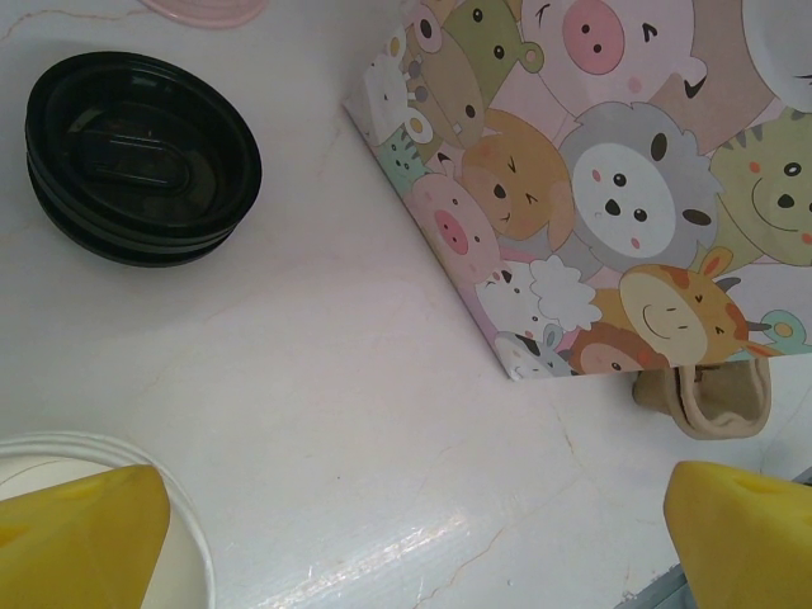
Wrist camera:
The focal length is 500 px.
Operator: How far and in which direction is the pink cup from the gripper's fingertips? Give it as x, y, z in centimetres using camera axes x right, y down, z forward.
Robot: (-10.5, -19.6, 18.5)
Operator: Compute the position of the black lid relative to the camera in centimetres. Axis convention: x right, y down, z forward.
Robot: (-11.6, -6.2, 22.1)
